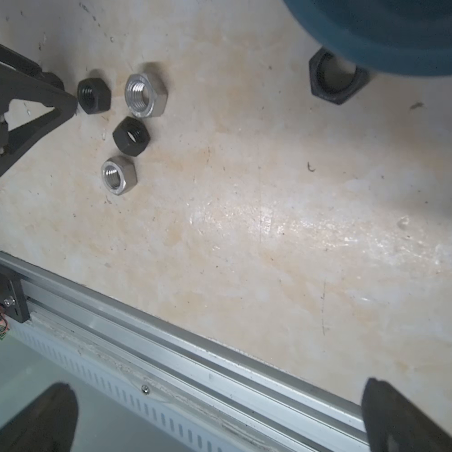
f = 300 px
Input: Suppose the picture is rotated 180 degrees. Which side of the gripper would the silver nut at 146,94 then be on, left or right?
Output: Right
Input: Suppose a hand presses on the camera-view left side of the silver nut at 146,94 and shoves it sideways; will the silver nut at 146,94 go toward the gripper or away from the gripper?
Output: Toward the gripper
